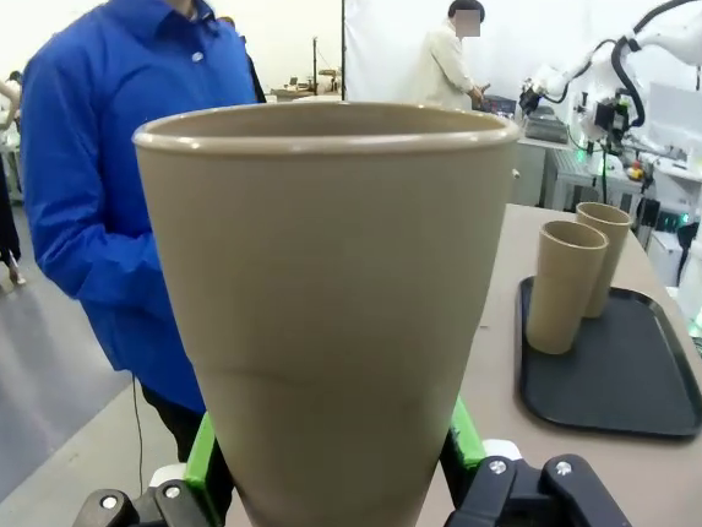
distance from camera to the cup at (331, 319) (feet)	0.2
the point at (63, 280)–the cup at (331, 319) distance (feet)	1.9
the point at (577, 181) rearward offset from the point at (129, 269) (feet)	5.4
distance the point at (577, 181) to the point at (664, 196) (feet)	2.2
the point at (313, 265)/the point at (283, 16) closer to camera	point at (313, 265)
deeper of the point at (573, 42) and the point at (63, 280)	point at (573, 42)
